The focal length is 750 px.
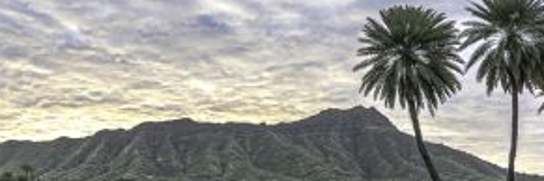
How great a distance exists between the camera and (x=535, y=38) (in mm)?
57933

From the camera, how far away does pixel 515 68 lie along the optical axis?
5816 centimetres

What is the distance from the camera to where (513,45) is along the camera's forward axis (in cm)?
5829

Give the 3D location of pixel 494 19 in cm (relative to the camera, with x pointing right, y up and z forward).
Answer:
(1736, 557, 5912)

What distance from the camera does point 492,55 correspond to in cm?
5918

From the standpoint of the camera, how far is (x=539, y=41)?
2277 inches

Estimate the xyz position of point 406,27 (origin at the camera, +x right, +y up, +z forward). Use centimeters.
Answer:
(1023, 485, 5740)

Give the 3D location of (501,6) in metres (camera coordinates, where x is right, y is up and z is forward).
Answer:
(17.71, 6.50, 58.35)

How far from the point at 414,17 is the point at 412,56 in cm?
301

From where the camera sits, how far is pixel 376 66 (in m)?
59.1

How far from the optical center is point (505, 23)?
193 ft

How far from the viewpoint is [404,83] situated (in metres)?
58.1

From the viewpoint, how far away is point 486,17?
59.5 m
